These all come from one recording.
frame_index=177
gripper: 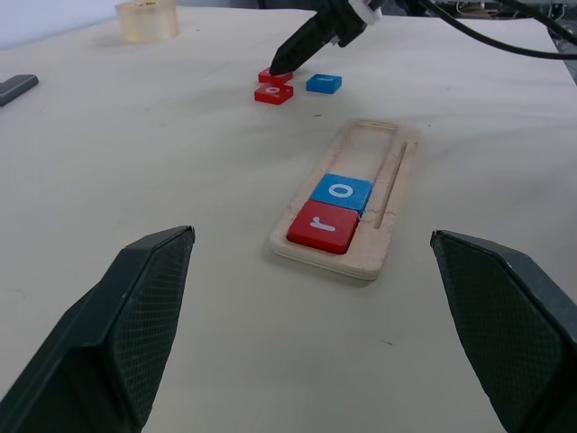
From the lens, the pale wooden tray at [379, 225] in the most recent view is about 18.4 cm away.
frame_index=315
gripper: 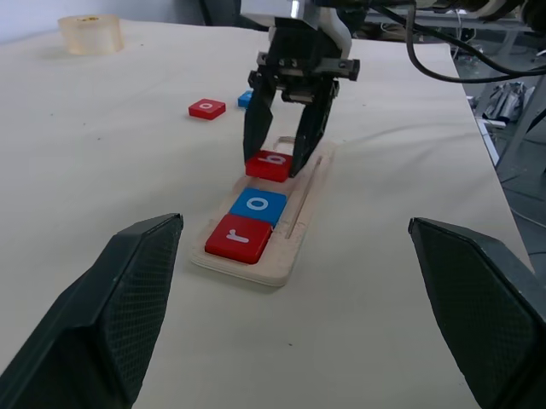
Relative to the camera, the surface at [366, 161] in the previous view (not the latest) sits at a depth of 24.0 cm.
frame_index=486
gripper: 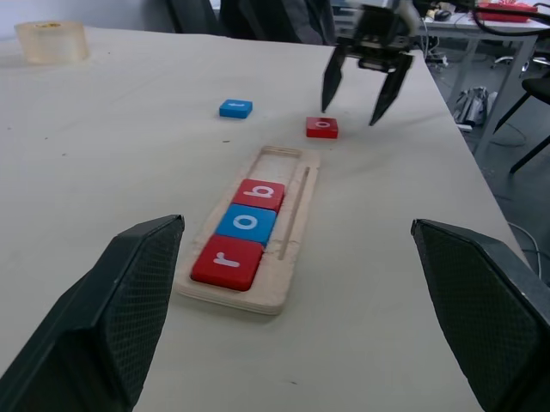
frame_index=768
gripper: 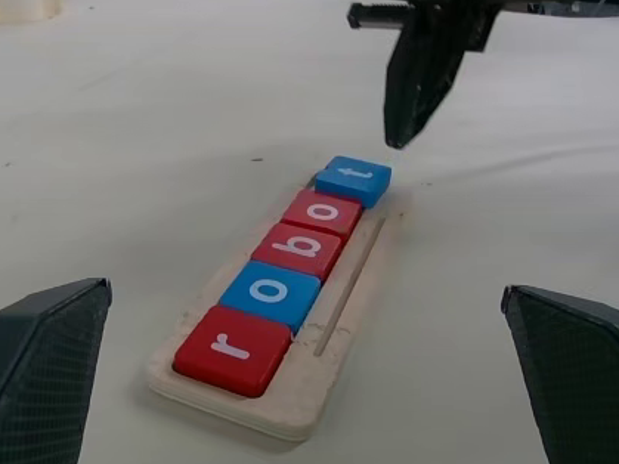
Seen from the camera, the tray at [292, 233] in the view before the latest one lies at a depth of 19.9 cm.
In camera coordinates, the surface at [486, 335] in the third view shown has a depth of 6.8 cm.
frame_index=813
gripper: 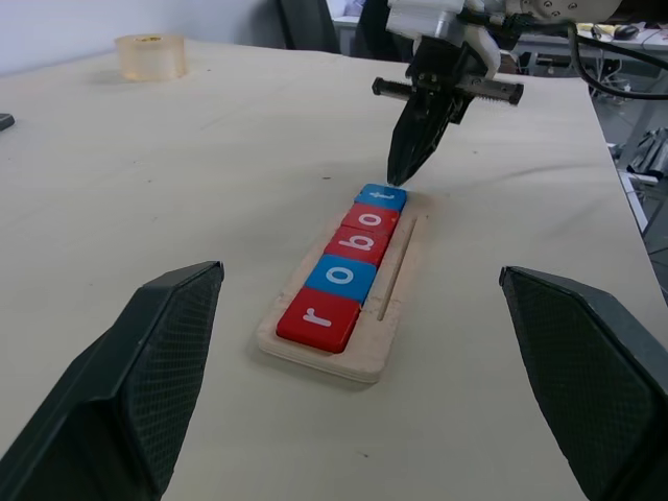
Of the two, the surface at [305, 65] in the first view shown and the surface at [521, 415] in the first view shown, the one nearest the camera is the surface at [521, 415] in the first view shown.
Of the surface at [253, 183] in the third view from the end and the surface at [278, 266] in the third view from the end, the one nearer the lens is the surface at [278, 266] in the third view from the end.
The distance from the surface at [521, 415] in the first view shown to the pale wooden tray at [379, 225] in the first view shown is 12.4 cm.
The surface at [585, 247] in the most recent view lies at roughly 27.6 cm from the camera.
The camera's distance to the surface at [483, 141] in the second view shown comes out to 32.0 cm.
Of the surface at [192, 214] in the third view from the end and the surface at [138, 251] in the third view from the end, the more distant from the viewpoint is the surface at [192, 214] in the third view from the end.
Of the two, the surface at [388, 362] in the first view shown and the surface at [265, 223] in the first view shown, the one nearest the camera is the surface at [388, 362] in the first view shown.
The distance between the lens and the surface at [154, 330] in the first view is 7.2 cm.
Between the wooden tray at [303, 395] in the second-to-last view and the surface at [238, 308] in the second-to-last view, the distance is 4.0 cm.
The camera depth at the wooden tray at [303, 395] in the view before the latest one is 17.4 cm.
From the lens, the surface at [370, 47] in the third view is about 32.2 cm away.
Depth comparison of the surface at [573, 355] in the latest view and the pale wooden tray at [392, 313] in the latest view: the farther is the pale wooden tray at [392, 313] in the latest view.
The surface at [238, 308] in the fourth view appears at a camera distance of 19.8 cm.
